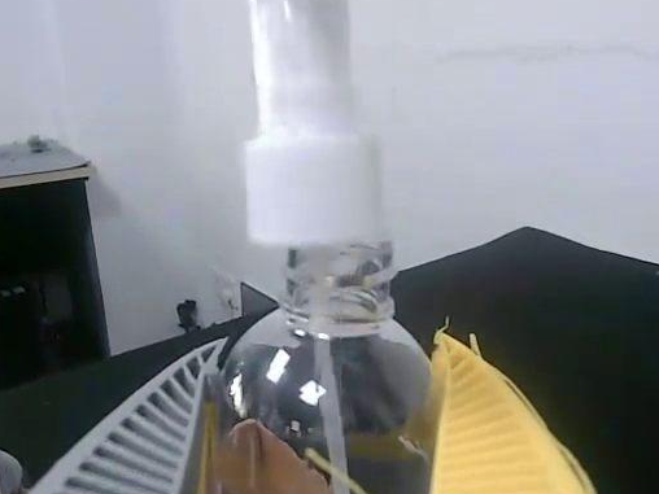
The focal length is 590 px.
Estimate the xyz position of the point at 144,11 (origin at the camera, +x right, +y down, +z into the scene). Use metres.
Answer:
(-0.470, -0.600, 1.490)

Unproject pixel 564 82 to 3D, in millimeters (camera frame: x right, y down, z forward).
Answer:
(315, -221, 800)

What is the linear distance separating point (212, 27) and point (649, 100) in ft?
3.17

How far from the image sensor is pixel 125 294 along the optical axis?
1762 millimetres

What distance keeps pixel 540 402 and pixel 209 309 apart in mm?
1323

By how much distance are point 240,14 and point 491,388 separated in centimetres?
129.5

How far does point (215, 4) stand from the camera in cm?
132.4

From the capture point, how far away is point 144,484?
3.41 inches

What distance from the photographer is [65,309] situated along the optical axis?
1.66 metres

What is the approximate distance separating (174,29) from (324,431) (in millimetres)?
1535

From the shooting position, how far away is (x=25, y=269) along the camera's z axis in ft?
5.23

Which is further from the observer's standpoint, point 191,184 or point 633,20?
point 191,184

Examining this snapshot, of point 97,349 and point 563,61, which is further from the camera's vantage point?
point 97,349

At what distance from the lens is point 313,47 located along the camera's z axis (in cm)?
10.1

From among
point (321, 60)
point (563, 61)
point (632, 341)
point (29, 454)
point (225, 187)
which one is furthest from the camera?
point (225, 187)

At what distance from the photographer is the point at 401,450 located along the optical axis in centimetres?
10.4

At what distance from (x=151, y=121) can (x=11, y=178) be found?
0.38 metres

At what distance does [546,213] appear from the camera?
0.85 meters

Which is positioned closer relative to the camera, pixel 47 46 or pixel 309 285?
pixel 309 285

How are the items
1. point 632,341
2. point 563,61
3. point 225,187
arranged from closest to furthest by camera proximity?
point 632,341 → point 563,61 → point 225,187

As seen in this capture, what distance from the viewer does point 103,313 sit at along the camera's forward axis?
1.71 metres

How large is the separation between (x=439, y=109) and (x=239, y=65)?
0.55m

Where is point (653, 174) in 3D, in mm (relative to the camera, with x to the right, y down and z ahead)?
(402, -90, 745)
